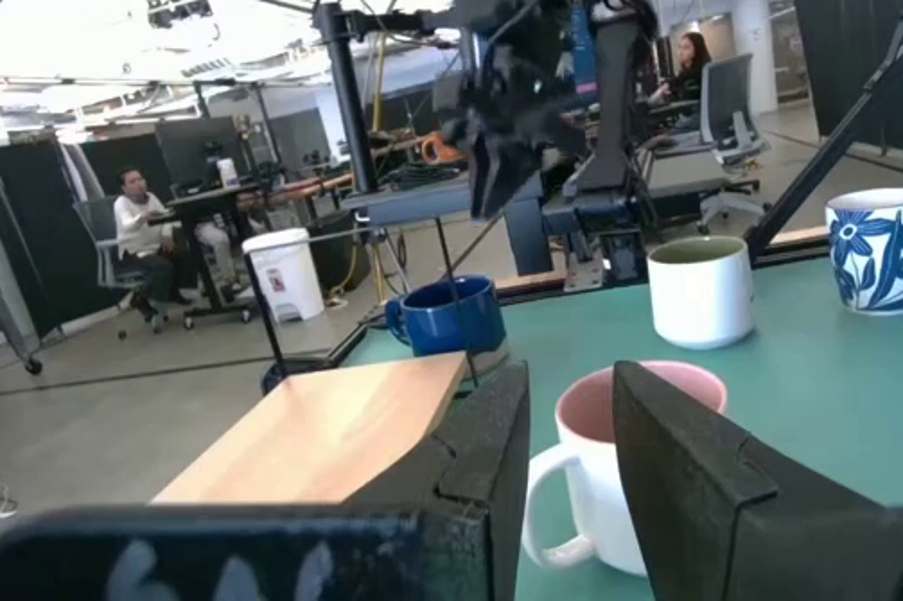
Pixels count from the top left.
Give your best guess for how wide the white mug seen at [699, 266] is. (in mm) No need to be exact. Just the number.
95
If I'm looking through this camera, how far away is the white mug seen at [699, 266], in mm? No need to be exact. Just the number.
538
